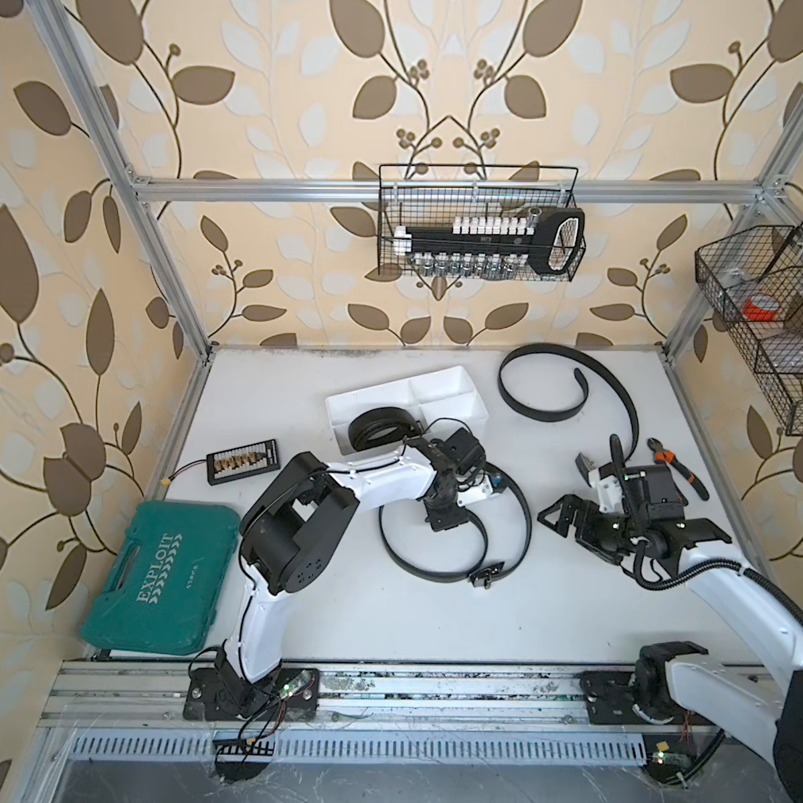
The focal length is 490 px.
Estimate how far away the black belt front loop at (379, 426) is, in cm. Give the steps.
Actual span ~ 13.8 cm
Edges: (347, 437), (411, 414)
Span in the image = sqrt((411 - 347)**2 + (437 - 414)**2) = 68 px
Depth = focal length * actual span / span in the image = 490 * 13.8 / 68 = 99.4 cm
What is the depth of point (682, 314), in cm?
118.0
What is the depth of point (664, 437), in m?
1.052
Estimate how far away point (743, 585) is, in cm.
52.4
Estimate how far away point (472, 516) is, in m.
0.921
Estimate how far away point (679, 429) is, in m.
1.078
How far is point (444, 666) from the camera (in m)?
0.785
